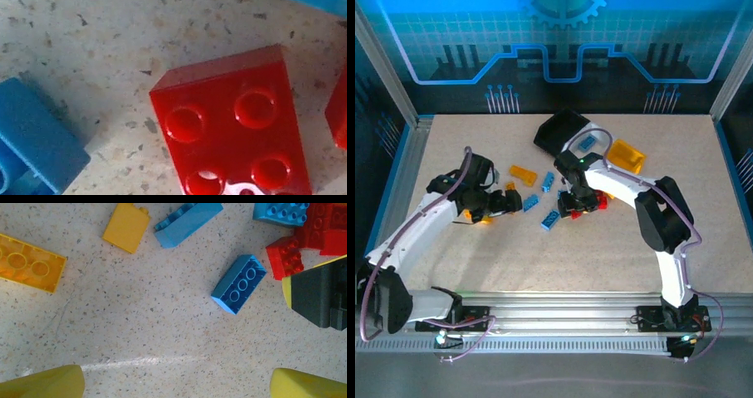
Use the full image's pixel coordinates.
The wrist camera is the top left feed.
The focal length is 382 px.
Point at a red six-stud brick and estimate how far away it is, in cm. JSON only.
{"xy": [236, 147], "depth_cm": 8.9}
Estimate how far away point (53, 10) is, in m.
0.101
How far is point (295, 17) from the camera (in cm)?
9.5
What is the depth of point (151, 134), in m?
0.113
